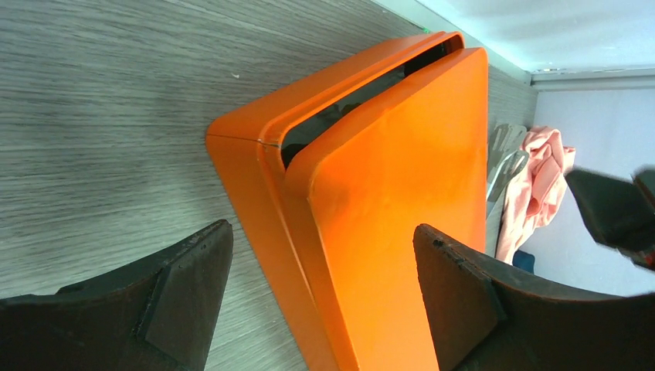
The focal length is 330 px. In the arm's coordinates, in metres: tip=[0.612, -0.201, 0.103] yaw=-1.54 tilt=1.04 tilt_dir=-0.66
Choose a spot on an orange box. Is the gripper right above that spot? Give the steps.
Orange box: at (388, 174)
Where the gripper would land: (321, 227)
Error right in the picture ≈ 0.044 m
Error up in the picture ≈ 0.021 m
Picture right, in the arm's axes = (cos(yaw), sin(yaw)) = (cos(-1.54), sin(-1.54)) = (0.031, -1.000)
Picture up, in the arm's axes = (-sin(yaw), cos(yaw)) = (1.000, 0.031)
Move = error right × picture right + error up × picture up = 0.044 × (0.031, -1.000) + 0.021 × (1.000, 0.031) = (0.022, -0.043) m
Goal = tip + move = (0.612, -0.201) + (0.022, -0.043) = (0.634, -0.244) m
Length of the move = √(0.022² + (-0.043)²) = 0.048 m
Lined up (within 0.02 m)? 0.048 ≥ 0.02, so no
